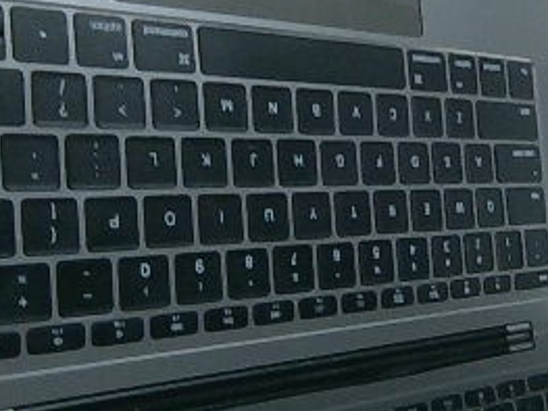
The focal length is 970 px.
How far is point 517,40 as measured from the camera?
425 millimetres

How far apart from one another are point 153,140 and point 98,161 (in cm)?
2.0

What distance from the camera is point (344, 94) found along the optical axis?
0.362 meters

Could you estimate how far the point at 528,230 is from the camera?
1.361 ft

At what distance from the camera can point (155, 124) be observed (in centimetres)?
31.6

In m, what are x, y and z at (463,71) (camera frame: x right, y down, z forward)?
(0.080, -0.056, 0.401)

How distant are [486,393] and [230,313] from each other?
0.094 metres

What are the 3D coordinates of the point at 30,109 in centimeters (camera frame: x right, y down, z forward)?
(-7.1, -2.8, 29.5)

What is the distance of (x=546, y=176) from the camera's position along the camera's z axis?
427mm

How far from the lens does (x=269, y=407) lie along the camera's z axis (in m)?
0.304

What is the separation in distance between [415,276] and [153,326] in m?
0.112

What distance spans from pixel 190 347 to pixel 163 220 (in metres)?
0.042

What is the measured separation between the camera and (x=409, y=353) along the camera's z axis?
0.370 meters

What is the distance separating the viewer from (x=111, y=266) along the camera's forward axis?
304mm

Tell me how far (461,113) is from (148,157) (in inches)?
5.75

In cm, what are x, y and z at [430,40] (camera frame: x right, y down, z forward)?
(6.4, -6.8, 39.1)

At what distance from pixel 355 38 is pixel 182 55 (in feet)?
0.251

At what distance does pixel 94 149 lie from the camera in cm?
30.4
